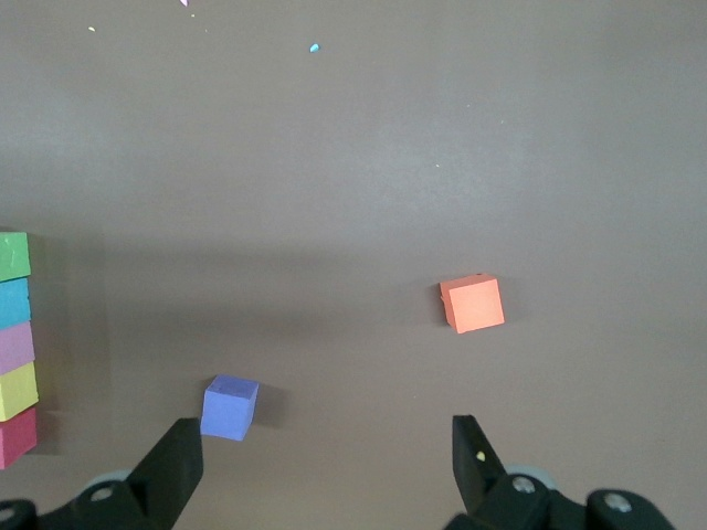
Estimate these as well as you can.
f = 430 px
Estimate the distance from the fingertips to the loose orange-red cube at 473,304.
40.4 centimeters

